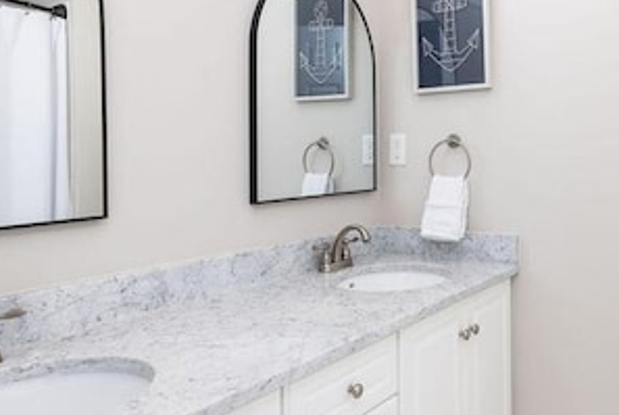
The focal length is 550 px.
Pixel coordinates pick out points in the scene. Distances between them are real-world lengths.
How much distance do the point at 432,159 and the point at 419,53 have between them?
15.7 inches

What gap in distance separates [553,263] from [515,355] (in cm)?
36

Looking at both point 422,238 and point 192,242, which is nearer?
point 192,242

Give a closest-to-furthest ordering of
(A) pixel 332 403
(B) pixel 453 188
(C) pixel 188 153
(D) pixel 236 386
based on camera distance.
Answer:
(D) pixel 236 386
(A) pixel 332 403
(C) pixel 188 153
(B) pixel 453 188

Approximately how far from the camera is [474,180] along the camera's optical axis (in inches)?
75.1

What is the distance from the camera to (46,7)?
126cm

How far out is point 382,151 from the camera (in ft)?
7.03

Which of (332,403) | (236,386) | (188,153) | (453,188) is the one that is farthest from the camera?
(453,188)

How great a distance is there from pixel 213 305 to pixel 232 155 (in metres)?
0.42

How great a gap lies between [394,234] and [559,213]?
636 millimetres

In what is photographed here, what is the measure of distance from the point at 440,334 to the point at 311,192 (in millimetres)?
651

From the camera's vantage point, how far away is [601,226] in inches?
64.6

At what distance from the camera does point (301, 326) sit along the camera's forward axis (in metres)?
1.28

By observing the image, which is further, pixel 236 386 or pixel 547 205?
pixel 547 205

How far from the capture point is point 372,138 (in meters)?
2.09

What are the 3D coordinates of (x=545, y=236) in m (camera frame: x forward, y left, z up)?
(1.76, -0.80, -0.10)

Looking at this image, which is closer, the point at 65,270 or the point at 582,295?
the point at 65,270

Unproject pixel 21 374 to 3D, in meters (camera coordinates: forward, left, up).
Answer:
(1.12, 0.50, -0.29)

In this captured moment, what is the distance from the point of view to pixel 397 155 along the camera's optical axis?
2112mm

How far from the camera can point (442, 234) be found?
1872 millimetres

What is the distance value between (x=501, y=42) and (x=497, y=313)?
92 cm

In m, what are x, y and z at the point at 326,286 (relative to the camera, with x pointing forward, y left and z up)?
(1.67, -0.06, -0.23)

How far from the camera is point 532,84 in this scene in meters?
1.74
